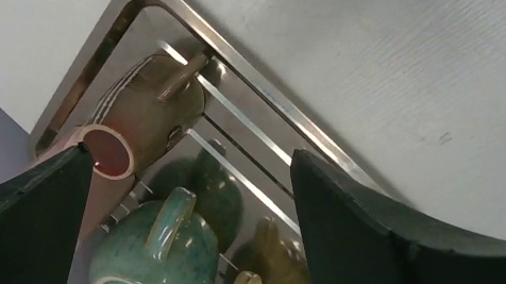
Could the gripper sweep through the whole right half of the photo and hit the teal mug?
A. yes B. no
B. no
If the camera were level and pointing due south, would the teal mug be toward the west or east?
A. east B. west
A. east
